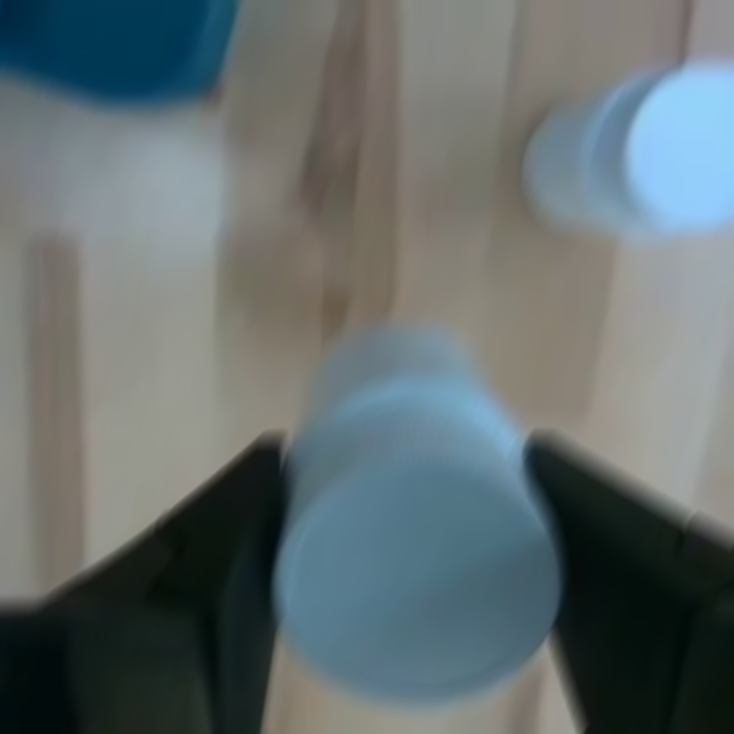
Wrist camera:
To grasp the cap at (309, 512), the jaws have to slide left.
